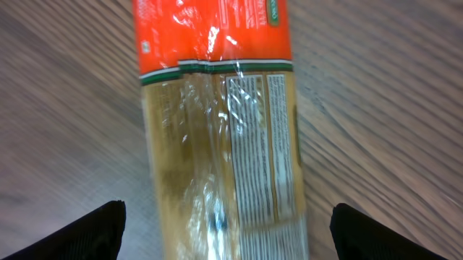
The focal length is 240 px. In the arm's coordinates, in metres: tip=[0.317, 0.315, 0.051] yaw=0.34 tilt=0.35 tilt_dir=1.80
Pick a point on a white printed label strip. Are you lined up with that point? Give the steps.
White printed label strip: pixel (244, 86)
Going straight down, the gripper lands at: (227, 197)
Offset right in the image ≈ 0.009 m
Offset up in the image ≈ 0.054 m
Image right, in the arm's axes = (cos(yaw), sin(yaw)) = (cos(0.34), sin(0.34)) = (0.943, 0.333)
Image up, in the arm's axes = (-sin(yaw), cos(yaw)) = (-0.333, 0.943)
Move = offset right × image right + offset up × image up = 0.009 × (0.943, 0.333) + 0.054 × (-0.333, 0.943) = (-0.009, 0.054) m
New position = tip + move = (0.317, 0.315) + (-0.009, 0.054) = (0.308, 0.369) m
Length of the move = √((-0.009)² + 0.054²) = 0.055 m
Lined up (within 0.02 m)? 0.055 ≥ 0.02, so no
